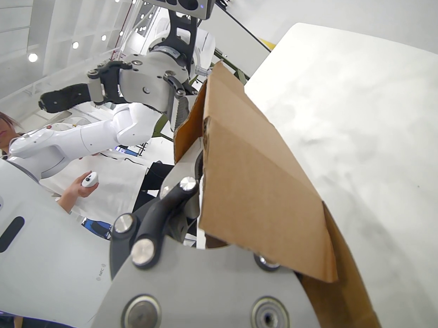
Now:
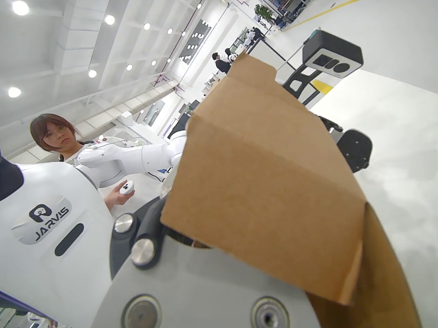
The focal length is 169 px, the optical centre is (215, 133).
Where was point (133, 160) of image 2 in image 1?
[73, 143]
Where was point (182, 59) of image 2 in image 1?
[136, 30]
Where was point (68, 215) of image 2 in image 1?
[1, 210]
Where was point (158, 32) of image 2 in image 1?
[104, 1]
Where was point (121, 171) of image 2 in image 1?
[63, 157]
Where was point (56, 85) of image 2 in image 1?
out of view
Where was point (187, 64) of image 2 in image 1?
[142, 36]
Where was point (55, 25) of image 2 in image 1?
out of view
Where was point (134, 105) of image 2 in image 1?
hidden
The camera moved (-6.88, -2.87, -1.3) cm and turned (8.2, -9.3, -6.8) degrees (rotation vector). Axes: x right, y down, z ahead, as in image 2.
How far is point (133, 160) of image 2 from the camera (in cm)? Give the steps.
Match in image 1: (73, 143)
Lens distortion: too large to triangulate
Estimated depth ≈ 52.1 cm
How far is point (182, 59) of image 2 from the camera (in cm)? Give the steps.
Match in image 1: (136, 30)
Lens distortion: small
Without the rotation = (136, 30) rotated by (-8.2, 9.3, 6.8) degrees = (181, 59)
Disparity in x = 181 - 182 = -1 px, too small to triangulate
Estimated depth ≈ 623.0 cm
